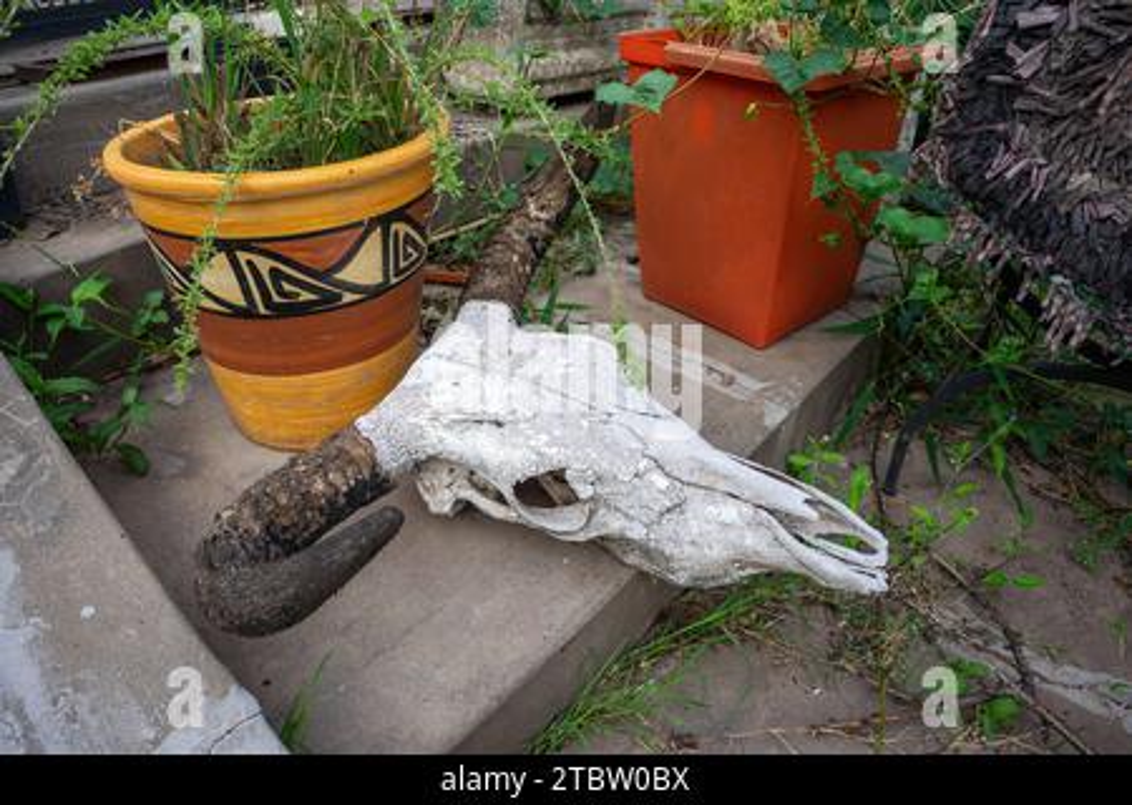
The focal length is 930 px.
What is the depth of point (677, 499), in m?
0.851
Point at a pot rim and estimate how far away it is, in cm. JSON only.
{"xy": [255, 179], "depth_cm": 82.4}
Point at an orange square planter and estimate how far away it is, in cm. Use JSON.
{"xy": [745, 187], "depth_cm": 110.3}
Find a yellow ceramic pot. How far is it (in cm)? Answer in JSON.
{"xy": [293, 277], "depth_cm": 88.1}
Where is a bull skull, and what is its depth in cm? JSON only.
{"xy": [524, 464], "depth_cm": 84.4}
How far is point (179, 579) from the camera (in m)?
0.883
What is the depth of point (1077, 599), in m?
1.058
